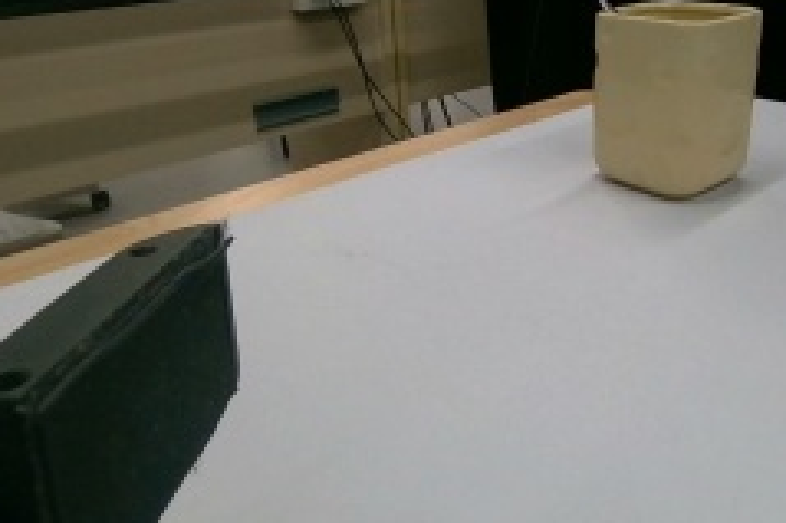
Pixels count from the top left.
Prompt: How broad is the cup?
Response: approx. 9.3 centimeters

